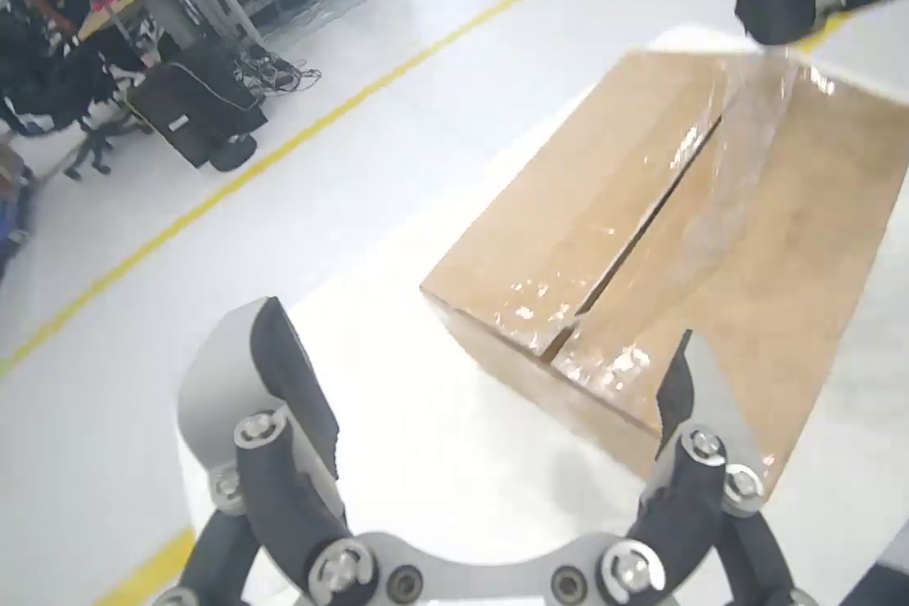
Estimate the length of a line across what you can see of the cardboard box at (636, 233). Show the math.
Physical size ≈ 22.7 cm
Edge pixels: (511, 182), (848, 321)
Size in pixels = √((848 - 511)² + (321 - 182)²) = 365 px
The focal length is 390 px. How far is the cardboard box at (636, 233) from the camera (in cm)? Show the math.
Depth = focal length · physical size / size in pixels = 390 · 22.7 / 365 = 24.3 cm
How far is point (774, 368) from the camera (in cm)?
19.5
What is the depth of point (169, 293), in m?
1.535
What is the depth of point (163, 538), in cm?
105.5
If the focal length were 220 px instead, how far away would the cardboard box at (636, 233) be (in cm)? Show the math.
Depth = focal length · physical size / size in pixels = 220 · 22.7 / 365 = 13.7 cm
